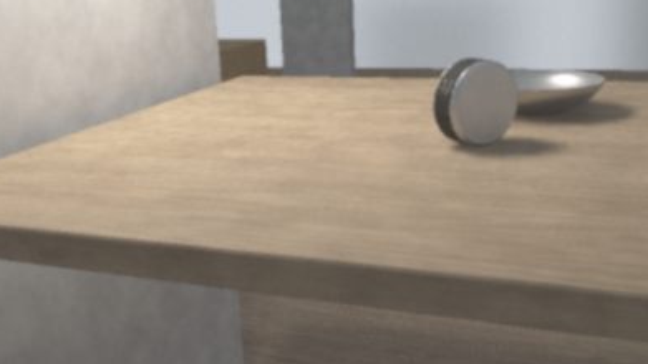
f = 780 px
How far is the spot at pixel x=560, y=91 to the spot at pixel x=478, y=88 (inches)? 6
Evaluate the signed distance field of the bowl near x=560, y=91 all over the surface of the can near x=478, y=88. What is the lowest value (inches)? 2
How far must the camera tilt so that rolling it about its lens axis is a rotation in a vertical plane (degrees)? 16
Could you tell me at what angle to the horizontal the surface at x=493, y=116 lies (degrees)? 90
